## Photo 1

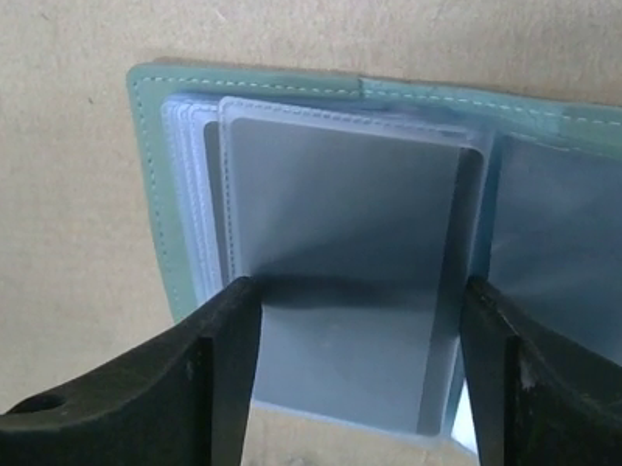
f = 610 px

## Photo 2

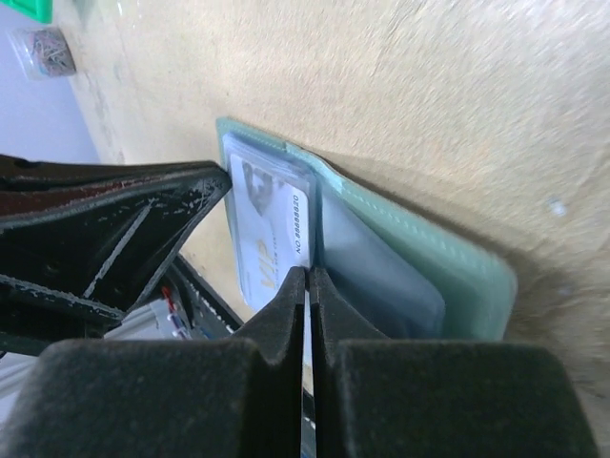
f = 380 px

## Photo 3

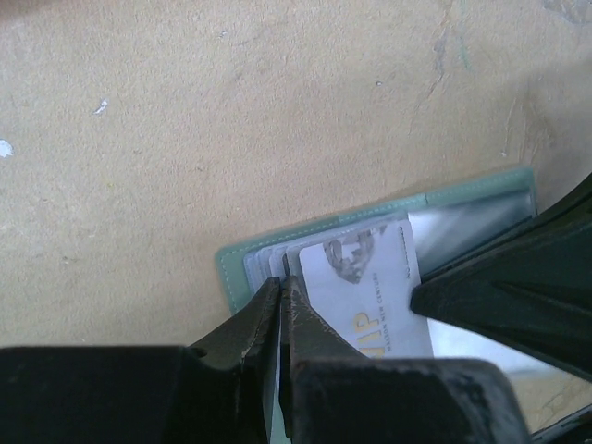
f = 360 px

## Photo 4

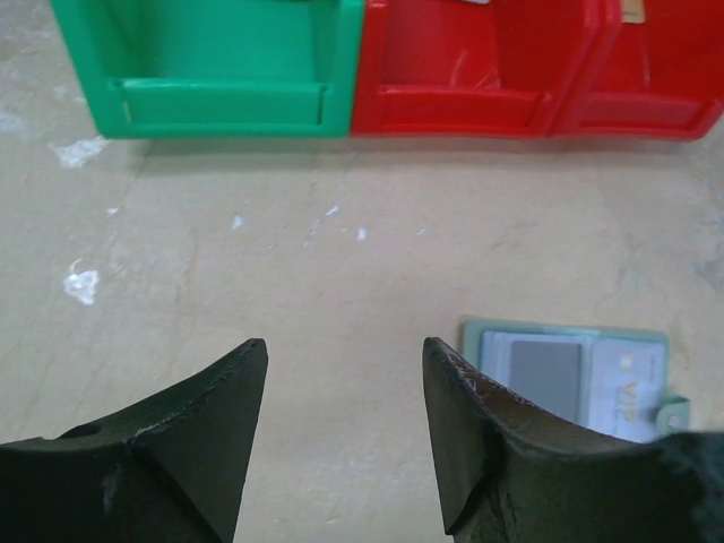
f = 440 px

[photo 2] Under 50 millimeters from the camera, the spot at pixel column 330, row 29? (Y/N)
N
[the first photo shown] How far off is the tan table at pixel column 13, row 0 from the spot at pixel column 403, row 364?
about 135 millimeters
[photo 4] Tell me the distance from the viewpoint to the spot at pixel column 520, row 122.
about 252 millimeters
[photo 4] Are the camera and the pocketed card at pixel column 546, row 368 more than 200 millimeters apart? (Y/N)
Y
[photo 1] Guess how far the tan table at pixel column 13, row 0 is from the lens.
about 158 millimeters
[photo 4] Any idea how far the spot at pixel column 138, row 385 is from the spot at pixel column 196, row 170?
about 119 millimeters
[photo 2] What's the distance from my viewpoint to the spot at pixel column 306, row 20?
about 116 millimeters
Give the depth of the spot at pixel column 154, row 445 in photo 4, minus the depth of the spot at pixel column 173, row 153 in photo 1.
-93 millimeters
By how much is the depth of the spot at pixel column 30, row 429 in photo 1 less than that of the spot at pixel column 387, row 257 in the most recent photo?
215 millimeters
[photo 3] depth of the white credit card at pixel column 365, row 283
about 161 millimeters
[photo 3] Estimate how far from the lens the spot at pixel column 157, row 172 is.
about 144 millimeters
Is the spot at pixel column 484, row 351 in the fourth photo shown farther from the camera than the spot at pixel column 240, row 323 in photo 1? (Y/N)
Y
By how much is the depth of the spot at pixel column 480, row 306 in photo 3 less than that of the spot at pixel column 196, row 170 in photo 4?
89 millimeters
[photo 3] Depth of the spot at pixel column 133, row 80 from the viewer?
about 138 millimeters
